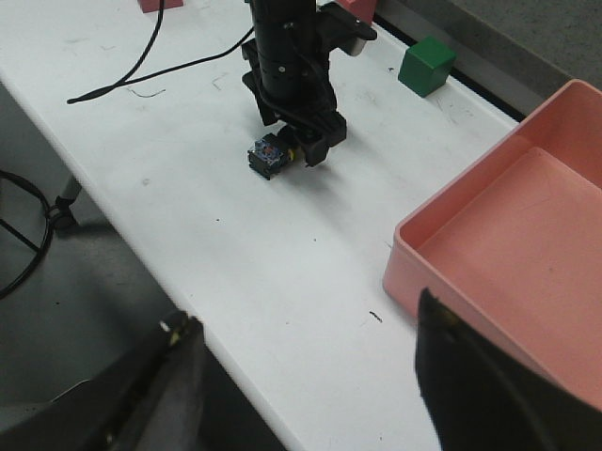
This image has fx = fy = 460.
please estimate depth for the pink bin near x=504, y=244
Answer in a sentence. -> It's 49.7 cm away.
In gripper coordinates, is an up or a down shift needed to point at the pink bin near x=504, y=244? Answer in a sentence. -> The gripper should go down.
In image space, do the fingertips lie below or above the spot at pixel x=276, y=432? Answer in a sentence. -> In the frame, the fingertips are above the spot at pixel x=276, y=432.
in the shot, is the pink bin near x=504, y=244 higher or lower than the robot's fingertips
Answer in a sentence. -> In the shot, the pink bin near x=504, y=244 appears higher than the robot's fingertips.
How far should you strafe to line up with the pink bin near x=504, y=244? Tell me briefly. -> Around 21.4 cm to the right.
